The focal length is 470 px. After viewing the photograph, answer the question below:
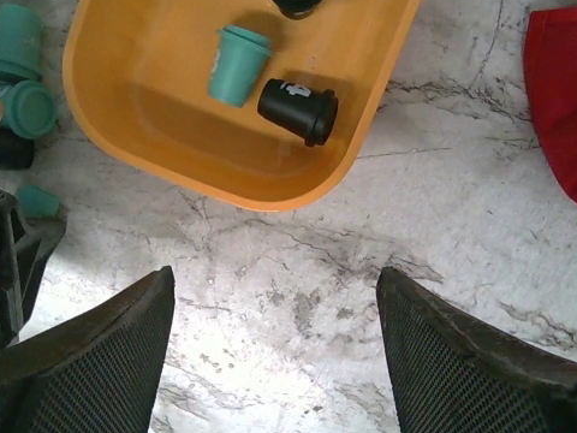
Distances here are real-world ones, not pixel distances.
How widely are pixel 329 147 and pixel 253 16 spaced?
9.7cm

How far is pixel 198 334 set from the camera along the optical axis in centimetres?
32.3

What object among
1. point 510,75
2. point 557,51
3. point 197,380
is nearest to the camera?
point 557,51

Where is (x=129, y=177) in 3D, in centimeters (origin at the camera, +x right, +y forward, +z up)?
(-10.7, 31.7, 2.6)

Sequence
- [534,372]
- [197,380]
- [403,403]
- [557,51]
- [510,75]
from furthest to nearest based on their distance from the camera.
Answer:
1. [197,380]
2. [510,75]
3. [557,51]
4. [403,403]
5. [534,372]

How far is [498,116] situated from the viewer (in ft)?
0.994

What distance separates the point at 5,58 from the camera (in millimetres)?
281

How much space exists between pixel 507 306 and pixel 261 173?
0.185 metres

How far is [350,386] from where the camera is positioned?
321 millimetres

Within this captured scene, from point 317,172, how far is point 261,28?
101 mm

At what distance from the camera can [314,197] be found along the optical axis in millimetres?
247

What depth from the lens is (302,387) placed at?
0.323m

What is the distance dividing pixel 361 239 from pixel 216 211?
9.8 cm

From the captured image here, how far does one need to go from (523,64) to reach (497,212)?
0.094m

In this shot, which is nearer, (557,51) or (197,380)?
(557,51)

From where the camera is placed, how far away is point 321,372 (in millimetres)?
321

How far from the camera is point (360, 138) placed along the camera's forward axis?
0.798ft

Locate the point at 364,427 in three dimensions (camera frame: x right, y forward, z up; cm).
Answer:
(5.3, 32.3, -14.6)

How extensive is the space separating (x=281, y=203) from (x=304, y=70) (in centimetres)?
10.4

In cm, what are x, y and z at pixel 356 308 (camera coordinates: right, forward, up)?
(4.6, 31.7, -6.2)

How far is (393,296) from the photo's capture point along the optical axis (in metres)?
0.127

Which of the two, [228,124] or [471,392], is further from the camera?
[228,124]

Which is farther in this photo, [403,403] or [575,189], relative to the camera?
[575,189]
